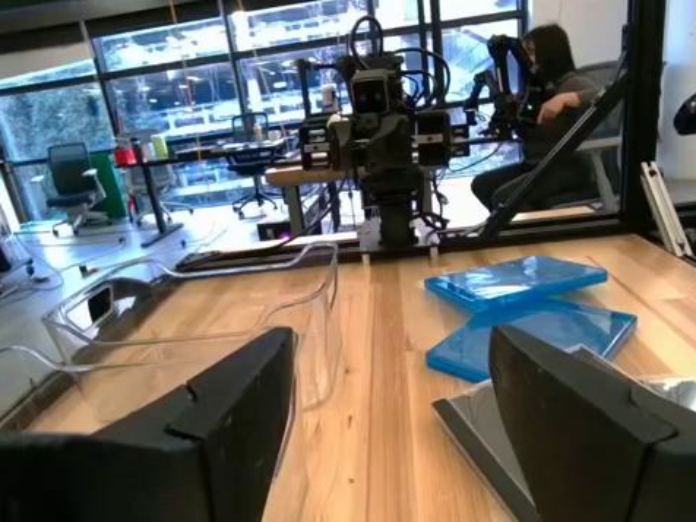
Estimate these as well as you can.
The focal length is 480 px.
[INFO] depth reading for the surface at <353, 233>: 2.8 feet
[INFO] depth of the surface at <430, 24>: 11.6 feet
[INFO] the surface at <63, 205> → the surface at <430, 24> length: 11.2 feet
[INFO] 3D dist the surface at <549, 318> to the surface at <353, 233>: 1.4 feet
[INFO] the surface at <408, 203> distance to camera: 2.5 feet
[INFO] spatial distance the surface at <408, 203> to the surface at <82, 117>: 14.0 feet
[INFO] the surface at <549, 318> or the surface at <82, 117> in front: The surface at <549, 318>
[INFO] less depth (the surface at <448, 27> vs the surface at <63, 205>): The surface at <448, 27>
